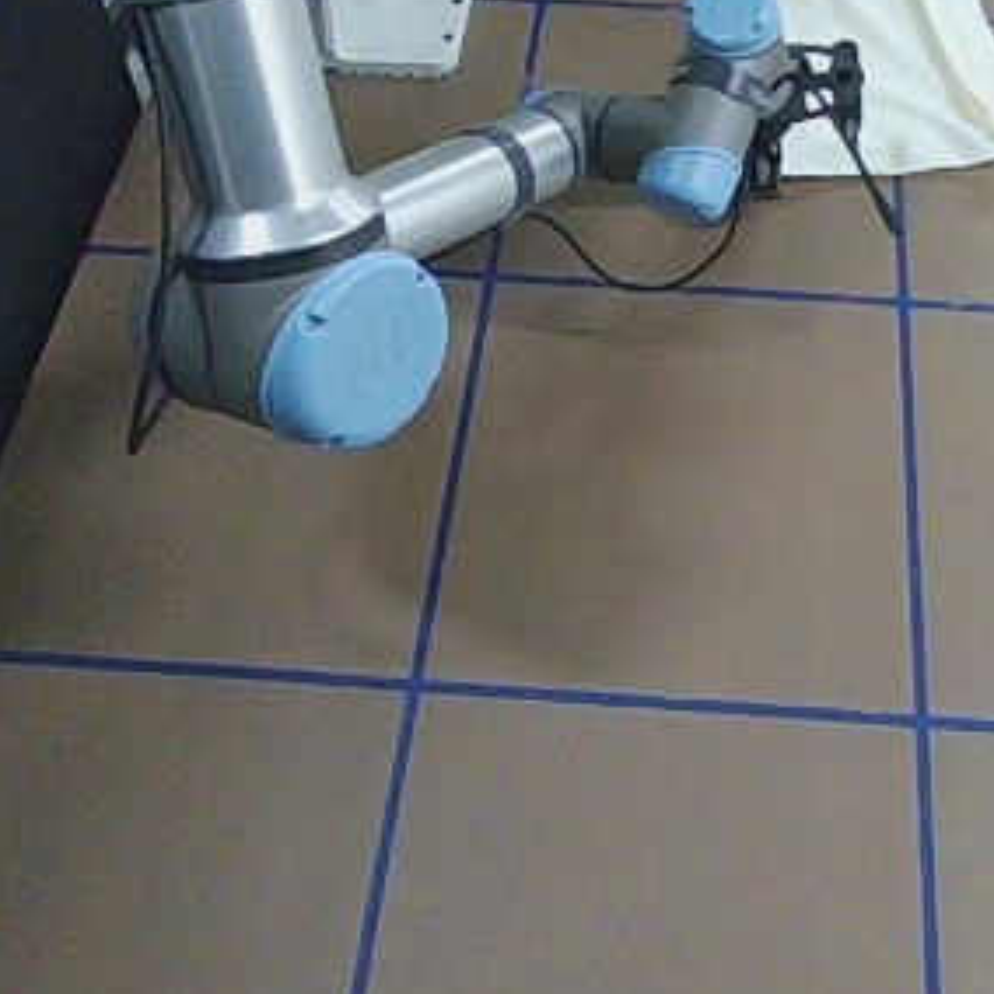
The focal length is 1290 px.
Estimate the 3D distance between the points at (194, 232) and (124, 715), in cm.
49.4
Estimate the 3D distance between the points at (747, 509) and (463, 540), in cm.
24.2
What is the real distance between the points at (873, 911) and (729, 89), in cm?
61.9
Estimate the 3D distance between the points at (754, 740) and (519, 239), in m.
0.53
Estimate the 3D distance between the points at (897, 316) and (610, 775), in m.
0.50
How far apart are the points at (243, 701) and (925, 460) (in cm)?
59.9
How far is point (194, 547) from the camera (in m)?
1.09
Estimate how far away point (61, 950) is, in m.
0.91
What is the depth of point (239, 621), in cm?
105.2
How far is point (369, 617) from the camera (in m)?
1.05
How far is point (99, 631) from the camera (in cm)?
104.4
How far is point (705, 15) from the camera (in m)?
1.01
